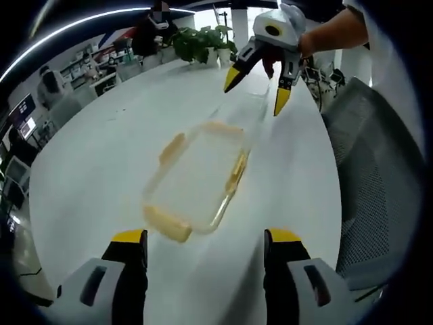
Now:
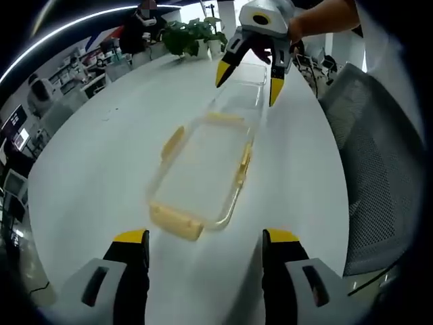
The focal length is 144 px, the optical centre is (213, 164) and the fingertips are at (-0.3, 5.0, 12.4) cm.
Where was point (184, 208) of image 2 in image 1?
[177, 211]
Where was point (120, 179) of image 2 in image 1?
[120, 180]
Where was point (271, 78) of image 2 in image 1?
[278, 89]
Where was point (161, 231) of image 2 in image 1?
[153, 231]
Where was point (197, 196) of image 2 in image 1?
[190, 200]
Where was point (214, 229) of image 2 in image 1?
[203, 232]
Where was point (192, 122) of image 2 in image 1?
[193, 130]
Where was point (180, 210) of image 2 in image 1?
[172, 212]
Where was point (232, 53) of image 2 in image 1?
[243, 61]
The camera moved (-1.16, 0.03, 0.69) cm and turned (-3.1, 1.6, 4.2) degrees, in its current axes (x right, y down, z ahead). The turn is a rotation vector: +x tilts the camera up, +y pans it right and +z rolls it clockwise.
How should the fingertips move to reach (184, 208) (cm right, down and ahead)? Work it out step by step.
Match in image 1: (177, 211)
Lens distortion: small
Without the rotation = (177, 211) rotated by (3.1, -1.6, -4.2) degrees = (177, 205)
Shift in x = 177 - 184 = -7 px, too small to triangulate
Depth by eye ~ 16.2 cm
Right of the camera ~ -3.5 cm
Down from the camera ~ 5.2 cm
From the fingertips = (right, down, depth) - fingertips = (-3.5, 5.2, 16.2) - (-0.3, 5.0, 12.4) = (-3.2, 0.2, 3.8) cm
Would the fingertips close on that exact spot? no
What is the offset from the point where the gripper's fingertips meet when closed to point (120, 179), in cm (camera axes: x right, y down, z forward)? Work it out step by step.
Match in image 1: (120, 180)
Lens distortion: too large to triangulate
Depth by eye ~ 19.6 cm
Right of the camera ~ -15.0 cm
Down from the camera ~ 2.5 cm
From the fingertips = (right, down, depth) - fingertips = (-15.0, 2.5, 19.6) - (-0.3, 5.0, 12.4) = (-14.7, -2.5, 7.2) cm
Would the fingertips close on that exact spot? no
